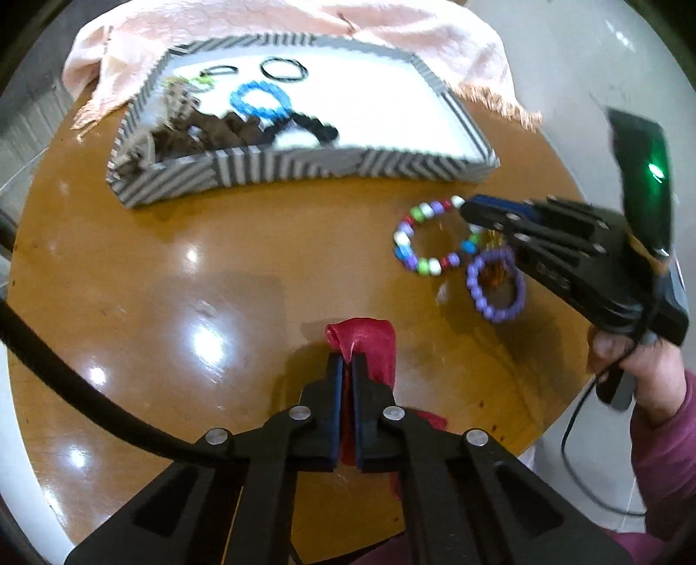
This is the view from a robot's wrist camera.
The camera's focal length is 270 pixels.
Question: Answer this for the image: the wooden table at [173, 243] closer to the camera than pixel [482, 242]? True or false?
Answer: True.

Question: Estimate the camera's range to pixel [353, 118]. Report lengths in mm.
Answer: 220 mm.

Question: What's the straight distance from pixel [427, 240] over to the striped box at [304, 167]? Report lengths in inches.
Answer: 4.3 in.

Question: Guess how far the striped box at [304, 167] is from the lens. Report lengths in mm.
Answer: 170 mm.

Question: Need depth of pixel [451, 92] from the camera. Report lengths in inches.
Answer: 9.3 in.

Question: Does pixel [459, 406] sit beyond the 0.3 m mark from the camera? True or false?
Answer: False.

